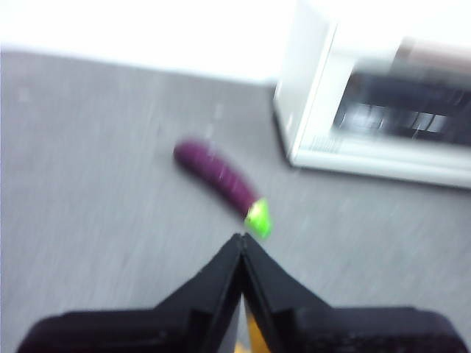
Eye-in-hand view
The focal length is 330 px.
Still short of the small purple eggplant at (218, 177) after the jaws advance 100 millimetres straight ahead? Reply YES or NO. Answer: YES
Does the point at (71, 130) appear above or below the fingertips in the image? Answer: above
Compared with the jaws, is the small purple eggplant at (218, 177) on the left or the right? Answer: left
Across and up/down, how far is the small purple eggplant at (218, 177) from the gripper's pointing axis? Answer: 26 millimetres left and 62 millimetres down
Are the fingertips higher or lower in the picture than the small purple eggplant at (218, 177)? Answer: lower
